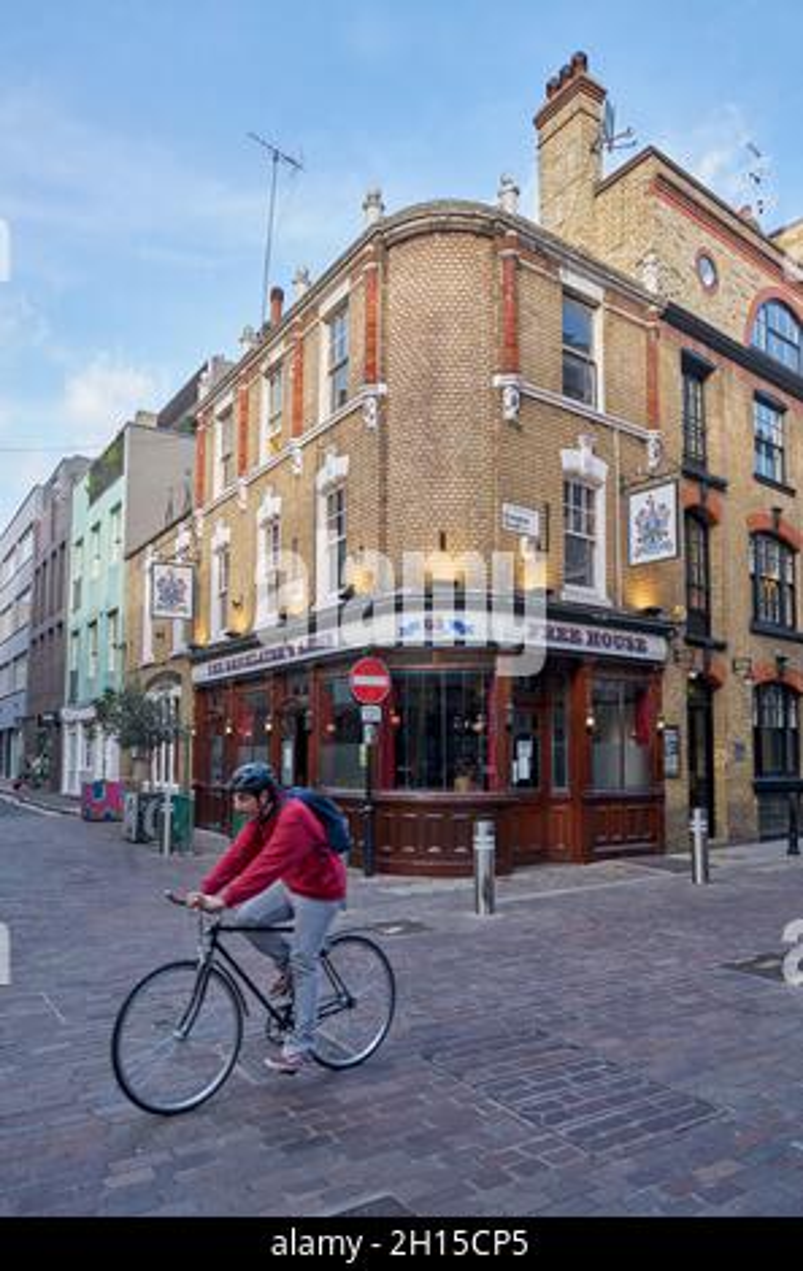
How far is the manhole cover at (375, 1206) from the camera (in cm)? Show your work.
Edge pixels: (336, 1213), (412, 1212)
Physical size ≈ 29.7 cm
Size in the image = √((412 − 336)² + (1213 − 1212)²) = 76 px
Focal length ≈ 860 px
Distance = focal length × physical size / size in the image = 860 × 29.7 / 76 = 336.1 cm
